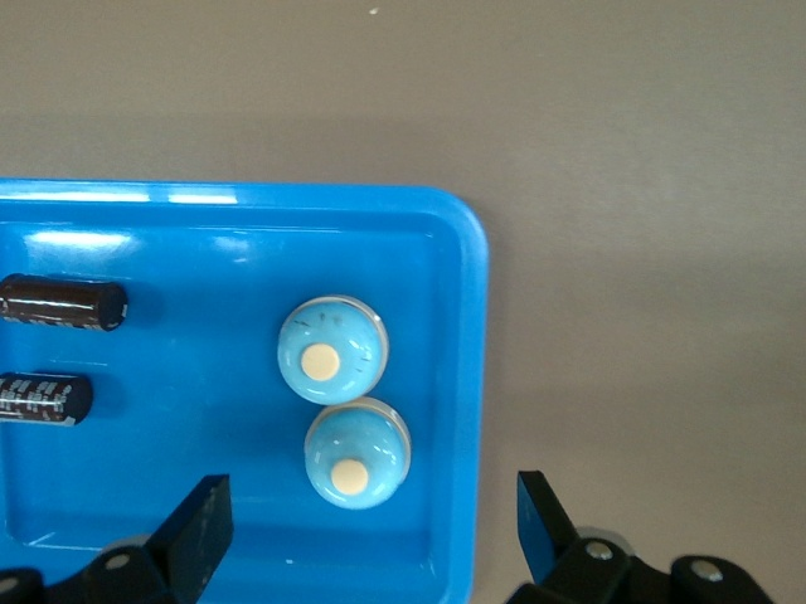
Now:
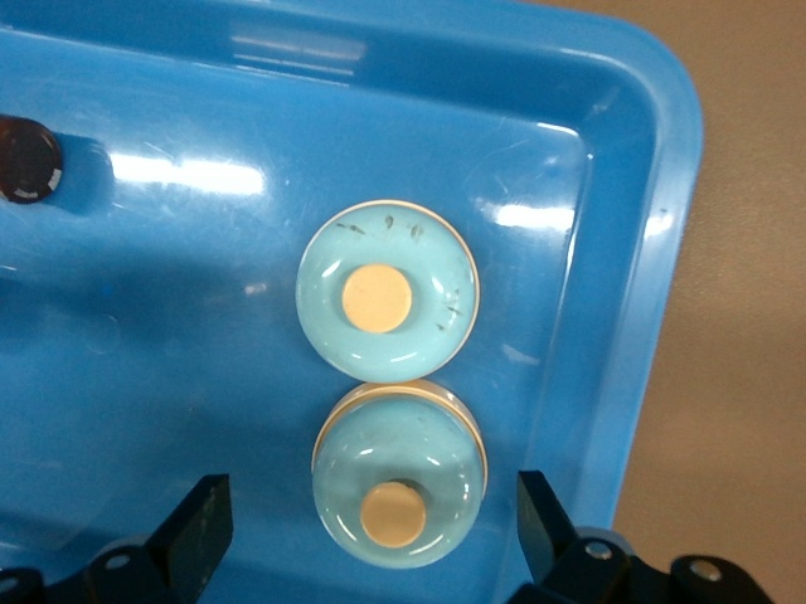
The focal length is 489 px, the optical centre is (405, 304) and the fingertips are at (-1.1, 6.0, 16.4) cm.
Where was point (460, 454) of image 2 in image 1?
[386, 438]
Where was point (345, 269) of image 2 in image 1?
[301, 348]
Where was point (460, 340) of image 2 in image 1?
[376, 373]
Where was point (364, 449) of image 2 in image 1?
[329, 443]
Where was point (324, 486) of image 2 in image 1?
[311, 464]
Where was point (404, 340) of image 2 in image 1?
[340, 380]
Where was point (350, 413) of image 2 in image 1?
[322, 422]
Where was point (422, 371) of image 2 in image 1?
[355, 395]
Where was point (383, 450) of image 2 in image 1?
[340, 441]
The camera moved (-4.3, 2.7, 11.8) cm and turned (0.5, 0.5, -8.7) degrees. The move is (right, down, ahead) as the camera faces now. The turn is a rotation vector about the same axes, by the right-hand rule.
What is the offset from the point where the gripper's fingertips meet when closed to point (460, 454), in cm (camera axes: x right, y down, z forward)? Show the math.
Same point in image 1: (386, 438)
Lens distortion: small
Corrected for the turn = (386, 438) rotated by (-0.5, -0.5, 8.7) degrees = (361, 438)
Parallax in x = 361 - 460 = -99 px
Pixels from centre = 361 - 405 = -44 px
Depth = (focal length * move right - pixels from centre * move ahead) / parallax = (489 * (-4.3) - (-44) * 11.8) / (-99) = (-2102.7 - (-519.2)) / (-99) = -1583.5 / (-99) = 16.0 cm
Right of the camera = (x - centre x) * depth / focal length = (460 - 405) * 16.0 / 489 = 1.8 cm
Down from the camera = (y - centre y) * depth / focal length = (454 - 304) * 16.0 / 489 = 4.9 cm
From the fingertips = (right, down, depth) - fingertips = (1.8, 4.9, 16.0) - (-1.1, 6.0, 16.4) = (2.9, -1.1, -0.4) cm
Would closing now pinch that exact spot? maybe
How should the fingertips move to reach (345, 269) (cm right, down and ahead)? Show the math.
Same point in image 1: (301, 348)
Lens distortion: small
Corrected for the turn = (301, 348) rotated by (-0.5, -0.5, 8.7) degrees = (291, 336)
Parallax in y = 336 - 269 = 67 px
Pixels from centre = 336 - 304 = 32 px
Depth = (focal length * move down - pixels from centre * move ahead) / parallax = (489 * 2.7 - 32 * 11.8) / 67 = (1320.3 - 377.6) / 67 = 942.7 / 67 = 14.1 cm
Right of the camera = (x - centre x) * depth / focal length = (345 - 405) * 14.1 / 489 = -1.7 cm
Down from the camera = (y - centre y) * depth / focal length = (269 - 304) * 14.1 / 489 = -1.0 cm
From the fingertips = (right, down, depth) - fingertips = (-1.7, -1.0, 14.1) - (-1.1, 6.0, 16.4) = (-0.6, -7.0, -2.3) cm
Would closing now pinch that exact spot? no
